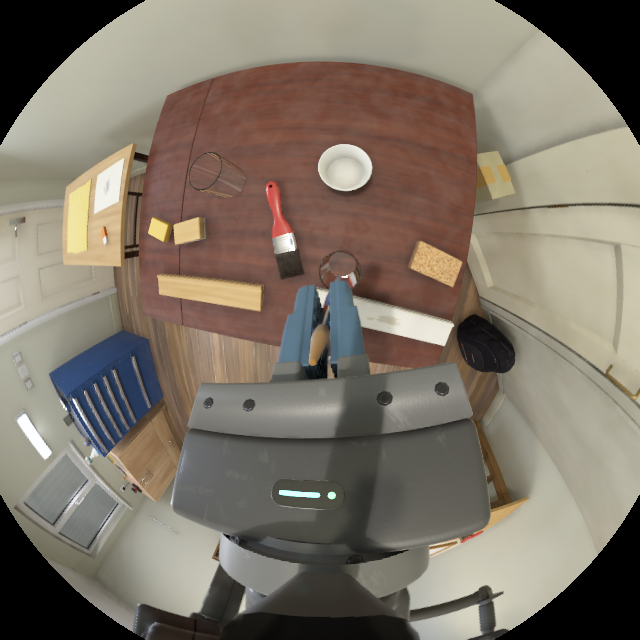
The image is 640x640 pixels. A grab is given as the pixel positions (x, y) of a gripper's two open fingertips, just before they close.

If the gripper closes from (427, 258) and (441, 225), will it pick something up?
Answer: No

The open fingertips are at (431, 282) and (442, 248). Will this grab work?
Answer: Yes

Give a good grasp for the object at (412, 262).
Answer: [[427, 281], [440, 246]]

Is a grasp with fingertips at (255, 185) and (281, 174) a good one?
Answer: No

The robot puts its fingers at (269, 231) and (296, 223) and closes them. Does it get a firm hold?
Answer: Yes

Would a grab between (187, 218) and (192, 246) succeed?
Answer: Yes

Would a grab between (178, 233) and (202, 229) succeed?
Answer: No

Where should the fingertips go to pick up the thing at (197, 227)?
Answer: [[191, 217], [192, 245]]

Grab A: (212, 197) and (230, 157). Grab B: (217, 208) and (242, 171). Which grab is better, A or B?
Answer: A

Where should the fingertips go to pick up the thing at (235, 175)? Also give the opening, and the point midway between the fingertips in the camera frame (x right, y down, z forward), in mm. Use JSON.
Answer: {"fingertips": [[211, 197], [232, 158]], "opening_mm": 90, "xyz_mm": [-197, -285, 345]}

